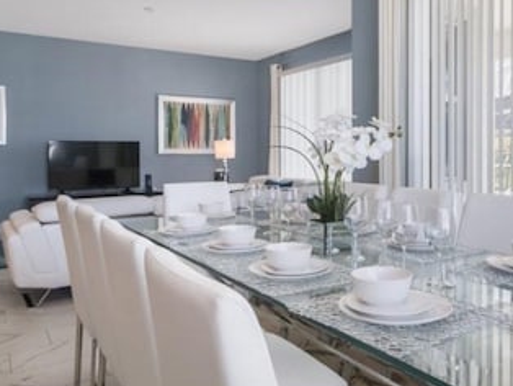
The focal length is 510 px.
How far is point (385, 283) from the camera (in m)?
1.15
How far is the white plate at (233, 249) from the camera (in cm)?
189.6
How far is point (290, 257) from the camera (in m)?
1.53
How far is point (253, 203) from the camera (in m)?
2.64
